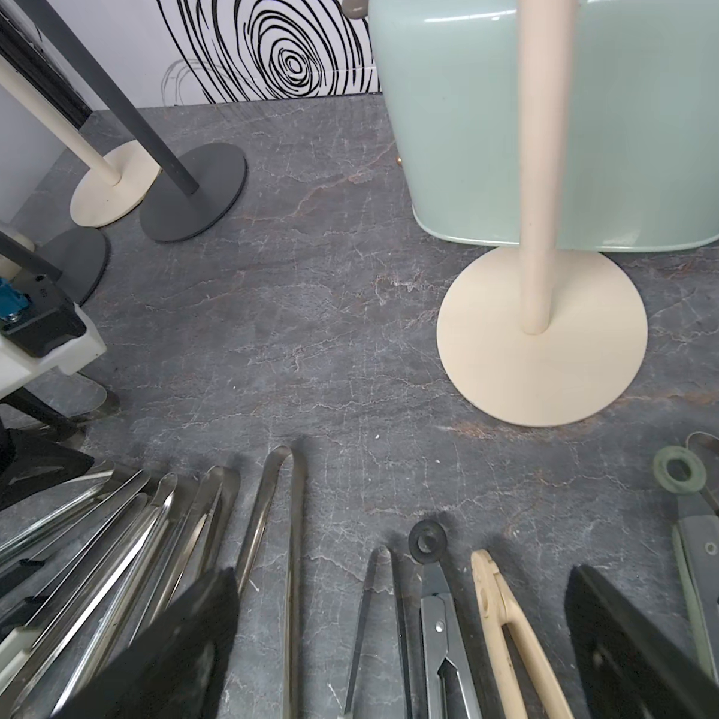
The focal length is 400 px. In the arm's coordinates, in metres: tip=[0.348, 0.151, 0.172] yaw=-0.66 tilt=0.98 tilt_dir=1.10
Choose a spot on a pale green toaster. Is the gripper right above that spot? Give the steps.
Pale green toaster: pixel (696, 76)
Going straight down, the gripper lands at: (473, 588)
Offset right in the picture ≈ 0.127 m
Offset up in the picture ≈ 0.189 m
Picture right, in the arm's axes = (cos(yaw), sin(yaw)) = (cos(-0.66), sin(-0.66)) = (0.790, -0.613)
Picture up, in the arm's axes = (-sin(yaw), cos(yaw)) = (0.613, 0.790)
Move = offset right * picture right + offset up * picture up = 0.127 * (0.790, -0.613) + 0.189 * (0.613, 0.790) = (0.216, 0.071) m
Target = tip + move = (0.348, 0.151) + (0.216, 0.071) = (0.564, 0.222) m
Distance to move = sqrt(0.216^2 + 0.071^2) = 0.227 m
Lined up (within 0.02 m)? 0.227 >= 0.02, so no
